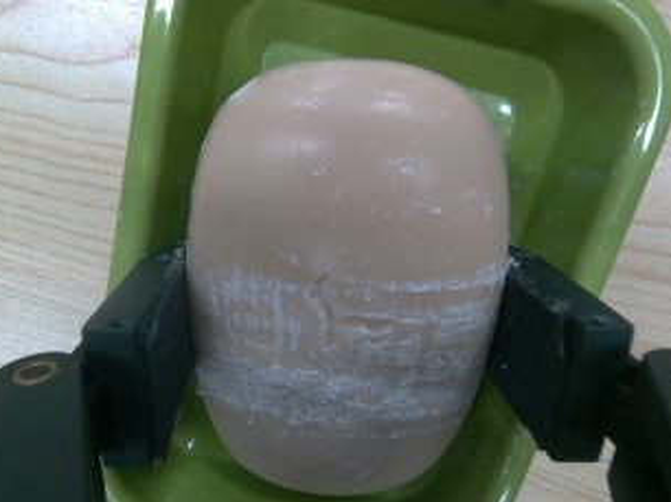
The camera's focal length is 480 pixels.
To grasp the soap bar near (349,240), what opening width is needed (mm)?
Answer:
My estimate is 53 millimeters.
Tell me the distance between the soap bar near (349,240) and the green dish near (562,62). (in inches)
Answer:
About 2.7 inches apart.
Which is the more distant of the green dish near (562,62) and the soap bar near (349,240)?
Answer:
The green dish is further away.
